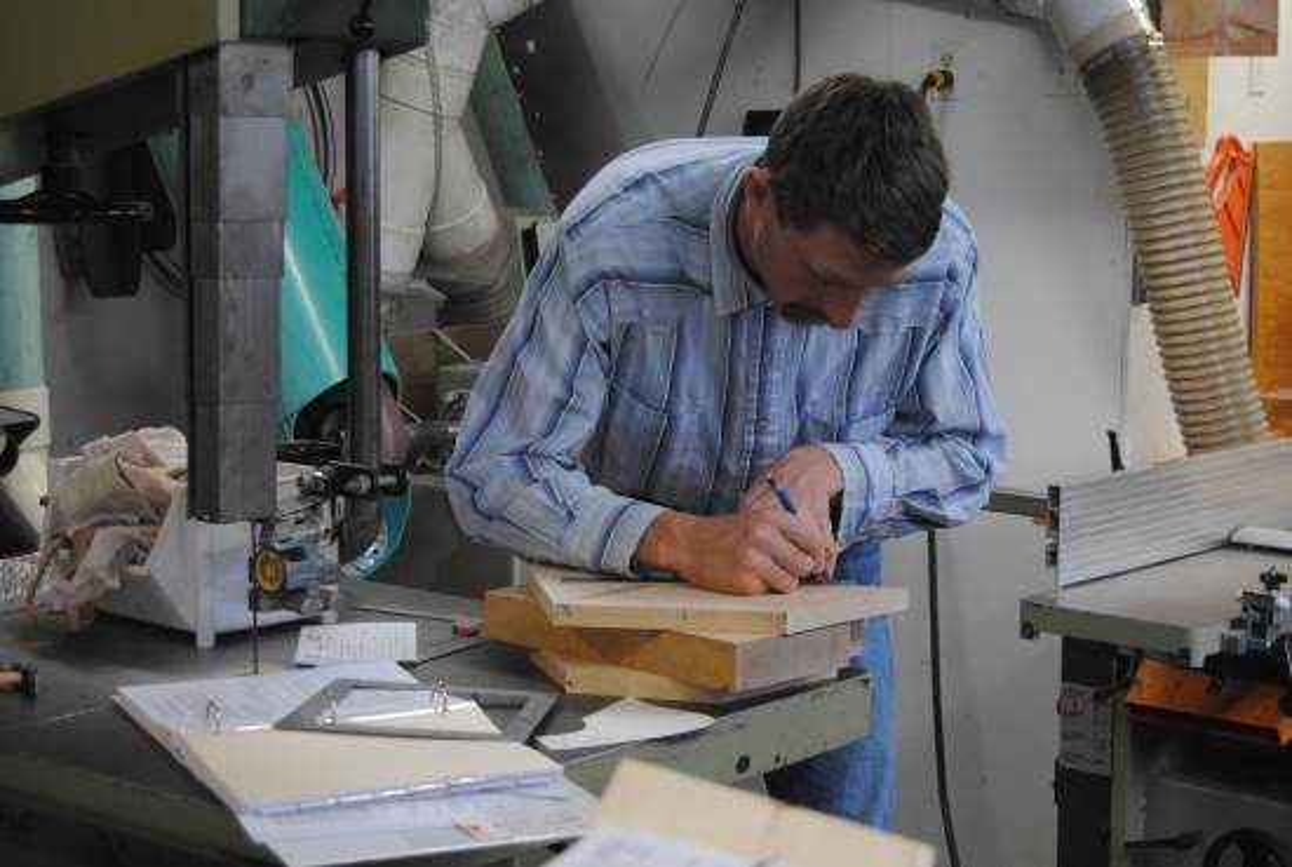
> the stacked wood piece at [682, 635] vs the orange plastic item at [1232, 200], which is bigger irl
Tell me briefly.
Going with the stacked wood piece.
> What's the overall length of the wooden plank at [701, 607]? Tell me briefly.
Around 0.35 m, longest side.
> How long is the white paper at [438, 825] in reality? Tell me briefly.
0.29 m.
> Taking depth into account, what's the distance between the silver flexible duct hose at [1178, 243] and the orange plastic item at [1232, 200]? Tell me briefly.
Best guess: 0.71 m.
